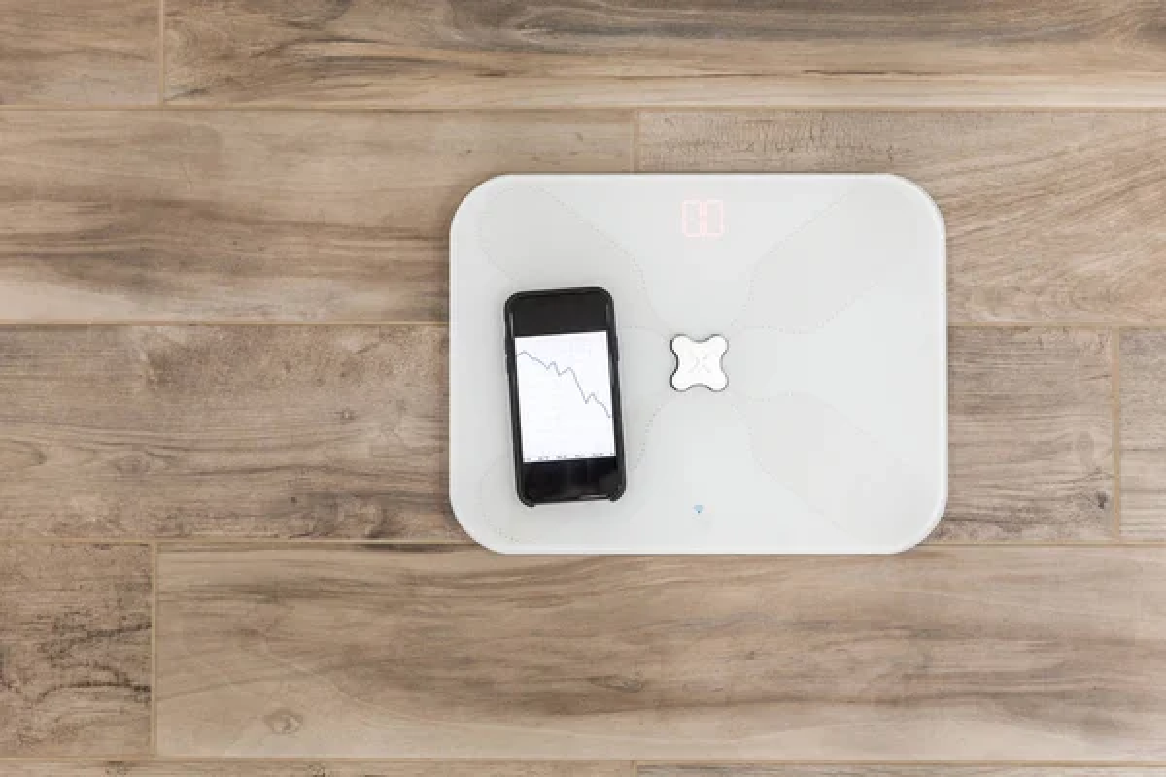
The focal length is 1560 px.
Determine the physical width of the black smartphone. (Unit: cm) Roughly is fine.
7 cm
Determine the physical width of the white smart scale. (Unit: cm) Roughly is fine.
33 cm
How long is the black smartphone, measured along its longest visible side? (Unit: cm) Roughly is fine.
14 cm
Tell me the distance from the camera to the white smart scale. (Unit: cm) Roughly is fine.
104 cm
